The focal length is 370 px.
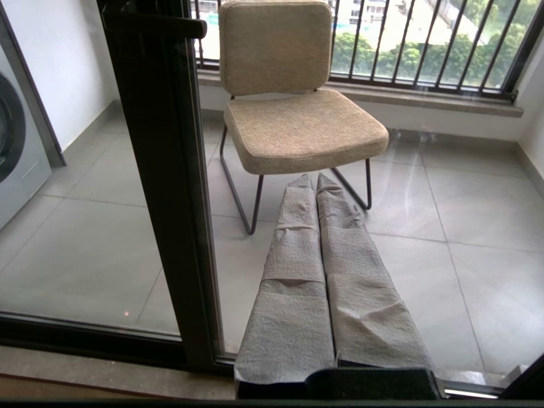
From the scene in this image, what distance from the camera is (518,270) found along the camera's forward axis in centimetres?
151.2

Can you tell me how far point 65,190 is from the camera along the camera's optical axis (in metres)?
1.838

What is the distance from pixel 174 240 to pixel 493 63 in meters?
2.104

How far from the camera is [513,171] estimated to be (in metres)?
1.994

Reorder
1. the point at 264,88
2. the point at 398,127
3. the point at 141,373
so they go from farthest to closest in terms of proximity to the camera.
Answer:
the point at 398,127
the point at 264,88
the point at 141,373

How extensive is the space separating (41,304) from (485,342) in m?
1.616

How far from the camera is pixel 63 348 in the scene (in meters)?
1.189

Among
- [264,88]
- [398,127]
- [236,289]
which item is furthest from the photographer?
[398,127]

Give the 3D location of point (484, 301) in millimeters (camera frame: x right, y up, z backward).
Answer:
(833, -382, -1393)

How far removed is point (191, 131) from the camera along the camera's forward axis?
0.572 metres

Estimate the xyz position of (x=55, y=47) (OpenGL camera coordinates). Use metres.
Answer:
(-1.034, 0.753, -1.821)

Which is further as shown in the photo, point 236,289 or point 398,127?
point 398,127

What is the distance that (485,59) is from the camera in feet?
6.588

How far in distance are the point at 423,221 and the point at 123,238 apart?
1.364 m

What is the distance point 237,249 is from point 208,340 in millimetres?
603

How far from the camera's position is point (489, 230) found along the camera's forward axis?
5.520ft

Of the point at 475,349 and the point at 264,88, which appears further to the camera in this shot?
the point at 264,88

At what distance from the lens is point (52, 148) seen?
6.079 ft

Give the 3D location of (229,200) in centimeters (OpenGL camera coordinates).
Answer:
(-19.9, 1.2, -181.4)

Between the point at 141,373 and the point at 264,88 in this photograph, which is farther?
the point at 264,88

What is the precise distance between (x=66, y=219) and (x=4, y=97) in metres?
0.551

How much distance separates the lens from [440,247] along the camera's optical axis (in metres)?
1.600

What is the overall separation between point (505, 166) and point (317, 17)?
4.339 feet
